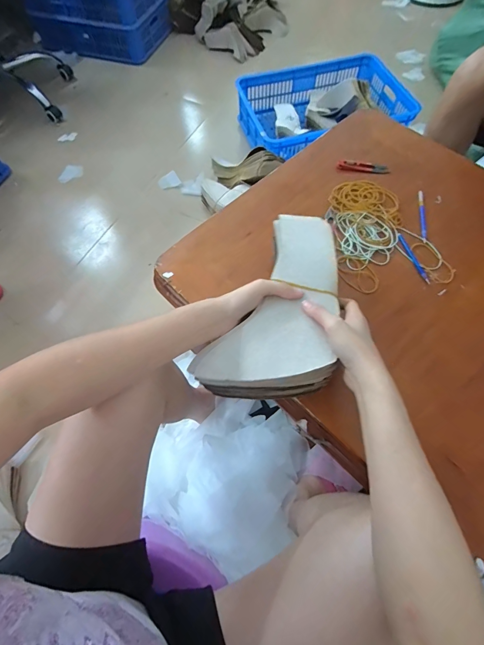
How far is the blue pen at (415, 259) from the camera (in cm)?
56.7
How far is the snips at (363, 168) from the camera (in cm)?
66.2
